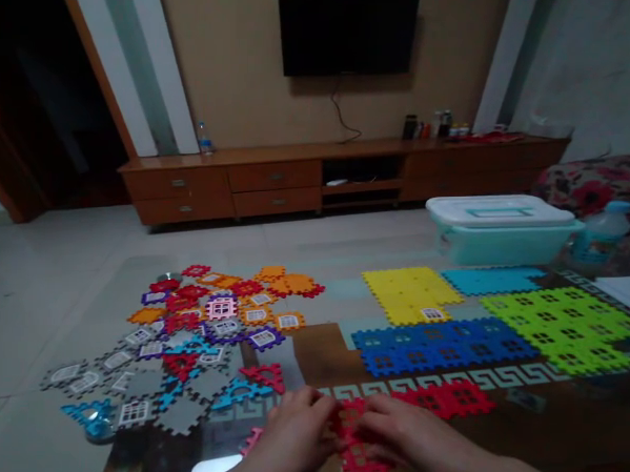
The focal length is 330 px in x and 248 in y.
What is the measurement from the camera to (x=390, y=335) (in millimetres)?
499

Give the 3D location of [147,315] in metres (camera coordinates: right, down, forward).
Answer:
(-0.294, 0.185, 0.556)

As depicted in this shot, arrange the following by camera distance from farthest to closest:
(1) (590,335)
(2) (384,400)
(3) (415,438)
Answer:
(1) (590,335) → (2) (384,400) → (3) (415,438)

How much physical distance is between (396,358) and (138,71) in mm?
2040

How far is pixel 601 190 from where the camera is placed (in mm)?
1181

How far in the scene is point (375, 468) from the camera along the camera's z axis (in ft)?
1.004

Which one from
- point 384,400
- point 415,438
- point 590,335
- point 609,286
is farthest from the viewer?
point 609,286

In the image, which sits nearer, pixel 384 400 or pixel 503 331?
pixel 384 400

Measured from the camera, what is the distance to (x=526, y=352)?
1.535 ft

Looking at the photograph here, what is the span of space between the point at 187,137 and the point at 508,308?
1954 mm

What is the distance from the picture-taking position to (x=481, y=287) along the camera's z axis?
633 mm

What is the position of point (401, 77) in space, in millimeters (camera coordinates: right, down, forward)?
(512, -1246, 2149)

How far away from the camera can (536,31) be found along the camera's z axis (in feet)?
6.868

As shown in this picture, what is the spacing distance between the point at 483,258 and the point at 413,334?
30.4 cm

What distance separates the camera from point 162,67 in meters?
1.719

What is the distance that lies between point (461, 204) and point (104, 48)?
1.901m

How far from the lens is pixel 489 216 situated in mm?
709

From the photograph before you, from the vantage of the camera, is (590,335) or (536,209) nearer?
(590,335)

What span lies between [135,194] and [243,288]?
55.92 inches

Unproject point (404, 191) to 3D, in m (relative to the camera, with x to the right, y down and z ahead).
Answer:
(0.541, -0.352, 2.101)

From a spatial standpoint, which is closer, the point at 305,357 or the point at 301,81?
the point at 305,357

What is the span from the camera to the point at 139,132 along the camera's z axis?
6.142ft

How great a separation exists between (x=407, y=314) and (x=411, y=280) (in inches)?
5.06
